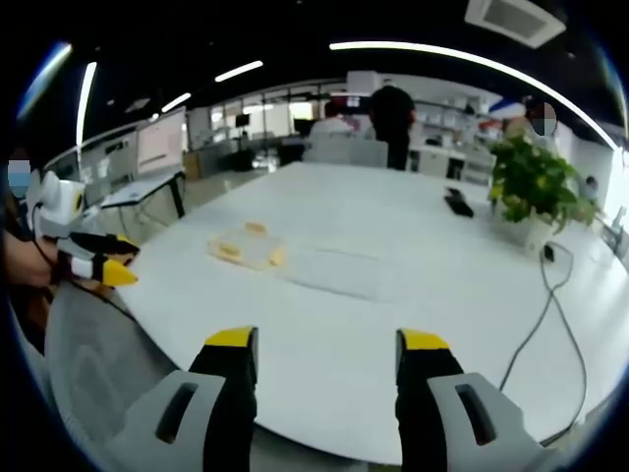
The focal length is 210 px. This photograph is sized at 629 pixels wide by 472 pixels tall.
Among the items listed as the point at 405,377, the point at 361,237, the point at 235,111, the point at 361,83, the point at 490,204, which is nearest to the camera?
the point at 405,377

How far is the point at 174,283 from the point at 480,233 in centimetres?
75.2

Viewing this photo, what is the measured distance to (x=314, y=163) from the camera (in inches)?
47.10

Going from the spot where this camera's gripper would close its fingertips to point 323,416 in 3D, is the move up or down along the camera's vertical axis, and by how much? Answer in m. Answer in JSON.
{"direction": "down", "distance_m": 0.131}

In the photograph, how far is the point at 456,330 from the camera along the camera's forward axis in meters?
0.238

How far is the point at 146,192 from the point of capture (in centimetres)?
46.8

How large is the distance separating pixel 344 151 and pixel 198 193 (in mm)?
3322

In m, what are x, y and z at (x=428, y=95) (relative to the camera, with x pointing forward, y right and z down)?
(3.799, 2.591, -3.548)

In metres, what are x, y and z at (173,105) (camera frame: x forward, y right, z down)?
(4.165, -4.592, -4.090)

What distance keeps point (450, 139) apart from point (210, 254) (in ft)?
18.089

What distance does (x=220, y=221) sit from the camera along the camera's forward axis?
0.558m

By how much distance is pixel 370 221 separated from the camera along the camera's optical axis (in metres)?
0.524

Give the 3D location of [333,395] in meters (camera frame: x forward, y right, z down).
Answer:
(0.183, 0.011, 0.172)

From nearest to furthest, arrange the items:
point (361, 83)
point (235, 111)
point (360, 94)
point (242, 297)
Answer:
point (242, 297) < point (360, 94) < point (361, 83) < point (235, 111)

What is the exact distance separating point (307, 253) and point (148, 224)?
37.02 inches

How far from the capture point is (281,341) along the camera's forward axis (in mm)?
247

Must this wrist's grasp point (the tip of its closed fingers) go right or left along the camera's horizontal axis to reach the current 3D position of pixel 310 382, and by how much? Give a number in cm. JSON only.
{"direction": "left", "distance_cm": 2.6}

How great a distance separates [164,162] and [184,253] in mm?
469

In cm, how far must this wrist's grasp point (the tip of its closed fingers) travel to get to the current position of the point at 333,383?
12.9

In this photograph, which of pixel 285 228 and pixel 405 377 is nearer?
pixel 405 377

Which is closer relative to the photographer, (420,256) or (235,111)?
(420,256)

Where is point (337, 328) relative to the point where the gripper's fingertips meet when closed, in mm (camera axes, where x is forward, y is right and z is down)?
(137, 8, 66)

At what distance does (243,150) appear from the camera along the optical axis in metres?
4.530

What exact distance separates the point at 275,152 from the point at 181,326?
5.032 m

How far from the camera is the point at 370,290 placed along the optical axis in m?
0.323

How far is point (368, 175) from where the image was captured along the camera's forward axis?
92.9 cm

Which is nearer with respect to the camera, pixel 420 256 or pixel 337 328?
pixel 337 328
